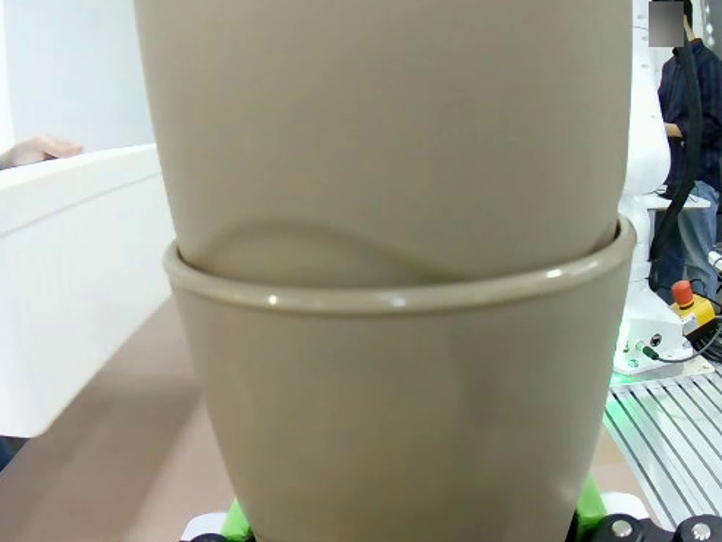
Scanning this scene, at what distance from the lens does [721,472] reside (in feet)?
1.72

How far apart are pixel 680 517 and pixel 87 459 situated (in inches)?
25.06

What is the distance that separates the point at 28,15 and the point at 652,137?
2123mm

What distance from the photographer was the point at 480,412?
0.06m

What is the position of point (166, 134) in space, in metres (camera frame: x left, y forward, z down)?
(0.025, 0.063, -0.017)

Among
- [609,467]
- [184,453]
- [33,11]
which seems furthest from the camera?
[33,11]

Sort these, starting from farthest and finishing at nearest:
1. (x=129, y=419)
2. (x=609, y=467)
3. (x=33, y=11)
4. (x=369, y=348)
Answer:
(x=33, y=11) → (x=129, y=419) → (x=609, y=467) → (x=369, y=348)

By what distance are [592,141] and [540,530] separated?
62 mm

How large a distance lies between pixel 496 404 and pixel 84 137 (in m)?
2.49

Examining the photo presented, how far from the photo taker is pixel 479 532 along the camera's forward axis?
0.07 metres

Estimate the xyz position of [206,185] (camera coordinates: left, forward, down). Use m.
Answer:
(0.018, 0.061, -0.010)

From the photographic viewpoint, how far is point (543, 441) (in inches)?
2.67

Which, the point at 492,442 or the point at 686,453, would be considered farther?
the point at 686,453

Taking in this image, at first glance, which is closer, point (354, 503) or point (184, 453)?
point (354, 503)

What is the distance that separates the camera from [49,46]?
1785 mm

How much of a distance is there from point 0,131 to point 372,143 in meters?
2.14

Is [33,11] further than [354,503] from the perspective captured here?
Yes

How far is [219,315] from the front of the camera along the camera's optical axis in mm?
64

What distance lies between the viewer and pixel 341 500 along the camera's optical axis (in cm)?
6.9

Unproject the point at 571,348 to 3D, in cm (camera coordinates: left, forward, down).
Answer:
(-2.7, 6.3, 1.0)

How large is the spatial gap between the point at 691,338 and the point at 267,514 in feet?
3.18

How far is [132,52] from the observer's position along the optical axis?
2487mm

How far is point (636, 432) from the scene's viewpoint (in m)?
0.64
